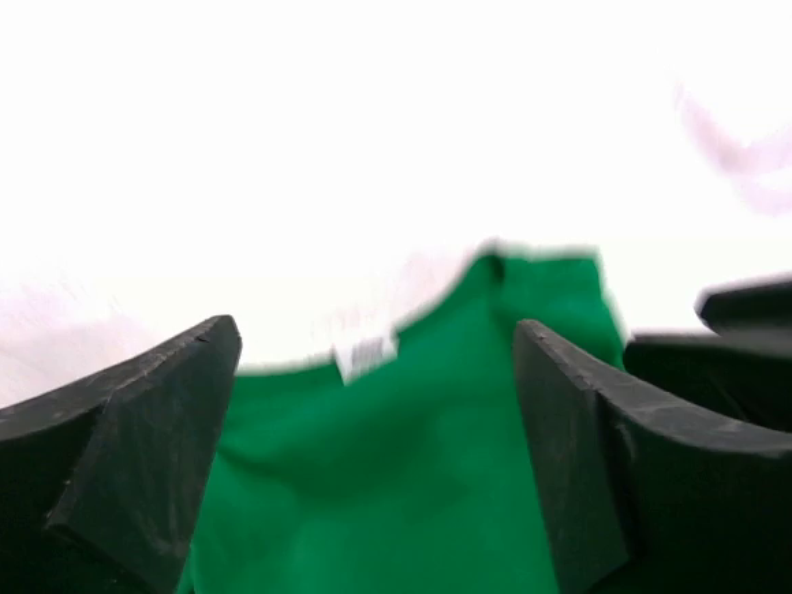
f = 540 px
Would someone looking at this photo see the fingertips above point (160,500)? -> Yes.
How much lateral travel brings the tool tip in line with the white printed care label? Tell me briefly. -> Just about 9 mm left.
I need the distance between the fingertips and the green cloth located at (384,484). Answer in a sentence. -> The green cloth is 107 mm away.
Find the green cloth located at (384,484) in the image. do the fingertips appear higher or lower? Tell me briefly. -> In the image, the fingertips appear higher than the green cloth located at (384,484).
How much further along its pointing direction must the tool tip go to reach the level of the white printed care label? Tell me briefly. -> Approximately 56 mm.
